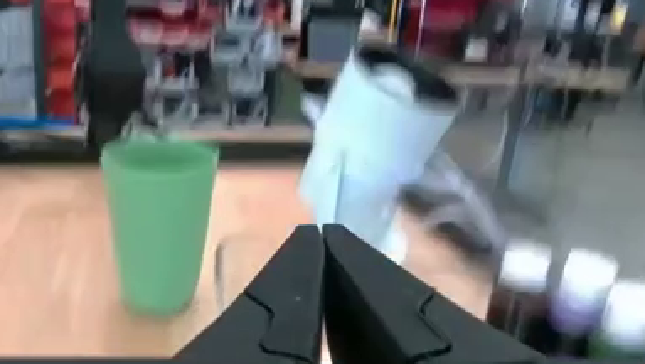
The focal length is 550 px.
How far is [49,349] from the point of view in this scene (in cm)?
36.6

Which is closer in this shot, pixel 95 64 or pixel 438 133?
pixel 438 133

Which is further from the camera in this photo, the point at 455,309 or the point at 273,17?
the point at 273,17

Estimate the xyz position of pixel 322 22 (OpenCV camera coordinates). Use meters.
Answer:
(-0.003, -0.653, 2.234)

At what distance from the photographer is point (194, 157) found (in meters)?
0.430

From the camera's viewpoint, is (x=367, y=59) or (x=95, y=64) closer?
(x=367, y=59)

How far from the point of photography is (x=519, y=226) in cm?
276.8

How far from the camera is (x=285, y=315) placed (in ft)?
0.225

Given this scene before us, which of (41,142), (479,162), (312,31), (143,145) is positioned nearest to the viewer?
(143,145)

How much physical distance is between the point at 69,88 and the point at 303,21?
108.7 cm

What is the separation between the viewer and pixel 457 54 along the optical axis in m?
2.732

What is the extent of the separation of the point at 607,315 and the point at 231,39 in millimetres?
2073

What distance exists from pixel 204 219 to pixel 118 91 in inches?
14.58

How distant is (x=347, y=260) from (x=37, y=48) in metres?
2.548

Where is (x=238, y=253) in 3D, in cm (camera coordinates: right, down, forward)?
(-8.2, 6.9, 53.2)

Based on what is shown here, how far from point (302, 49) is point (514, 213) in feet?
4.682

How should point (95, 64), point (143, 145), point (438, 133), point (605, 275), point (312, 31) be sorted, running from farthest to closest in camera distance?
point (312, 31)
point (95, 64)
point (438, 133)
point (143, 145)
point (605, 275)

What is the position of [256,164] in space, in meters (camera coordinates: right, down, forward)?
(-0.097, -0.026, 0.796)

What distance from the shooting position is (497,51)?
2853 millimetres

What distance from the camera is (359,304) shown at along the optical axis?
0.079 metres

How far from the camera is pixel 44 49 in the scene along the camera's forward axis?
225.9 centimetres

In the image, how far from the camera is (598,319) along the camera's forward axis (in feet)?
1.054

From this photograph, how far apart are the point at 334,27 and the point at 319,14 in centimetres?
8.3
